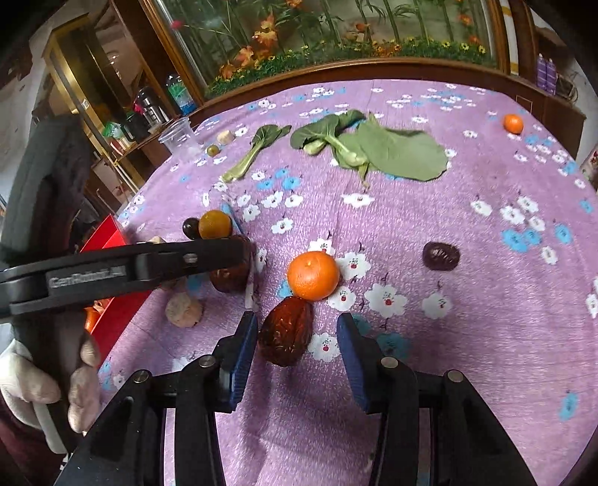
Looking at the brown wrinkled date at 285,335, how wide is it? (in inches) The brown wrinkled date at 285,335: about 1.2 inches.
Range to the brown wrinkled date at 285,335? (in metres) Maybe 0.127 metres.
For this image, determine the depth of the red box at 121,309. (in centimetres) About 19.0 centimetres.
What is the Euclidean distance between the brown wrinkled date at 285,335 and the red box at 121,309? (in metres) I'd say 0.191 metres.
